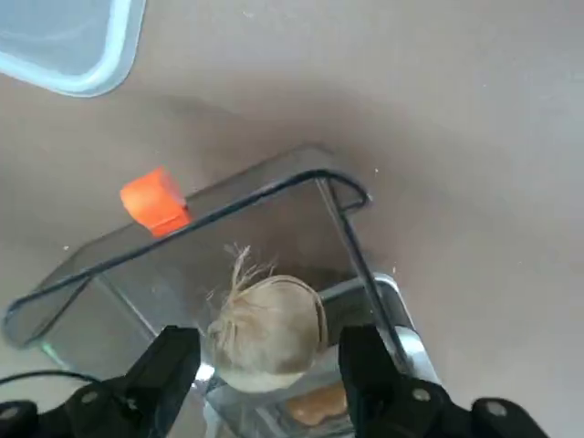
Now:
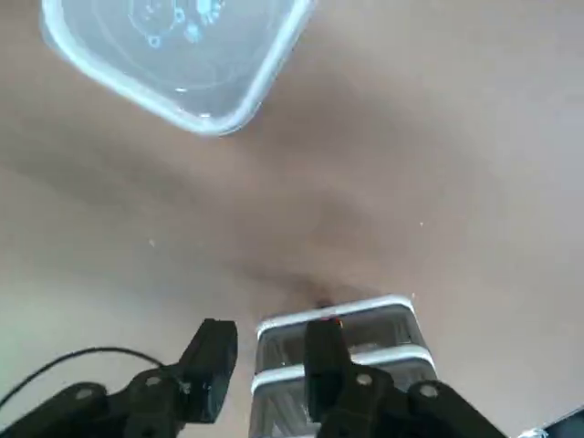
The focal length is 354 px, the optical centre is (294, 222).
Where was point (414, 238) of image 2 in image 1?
[373, 192]
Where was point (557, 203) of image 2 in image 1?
[544, 113]
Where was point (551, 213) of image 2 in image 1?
[541, 129]
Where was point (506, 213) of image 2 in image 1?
[482, 139]
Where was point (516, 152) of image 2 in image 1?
[470, 52]
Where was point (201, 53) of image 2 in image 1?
out of view
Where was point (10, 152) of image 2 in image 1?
out of view
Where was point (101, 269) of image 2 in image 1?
[19, 290]
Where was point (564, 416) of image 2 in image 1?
out of view
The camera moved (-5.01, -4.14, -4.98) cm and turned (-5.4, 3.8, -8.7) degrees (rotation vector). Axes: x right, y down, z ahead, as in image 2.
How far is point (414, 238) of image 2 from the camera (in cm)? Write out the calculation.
Same point in image 1: (373, 192)
Lens distortion: small
Without the rotation = (373, 192) rotated by (5.4, -3.8, 8.7) degrees = (356, 169)
Parallax in y = 169 − 238 = -69 px
Pixels from centre = 169 − 222 = -53 px
Depth = (focal length × move down − pixels from centre × move ahead) / parallax = (354 × (-4.14) − (-53) × (-4.98)) / (-69) = (-1465.56 − 263.94) / (-69) = -1729.5 / (-69) = 25.1 cm
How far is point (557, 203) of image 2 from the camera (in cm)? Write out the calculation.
Same point in image 1: (544, 113)
Lens distortion: small
Without the rotation = (544, 113) rotated by (5.4, -3.8, 8.7) degrees = (532, 119)
Parallax in y = 119 − 203 = -84 px
Pixels from centre = 119 − 222 = -103 px
Depth = (focal length × move down − pixels from centre × move ahead) / parallax = (354 × (-4.14) − (-103) × (-4.98)) / (-84) = (-1465.56 − 512.94) / (-84) = -1978.5 / (-84) = 23.6 cm
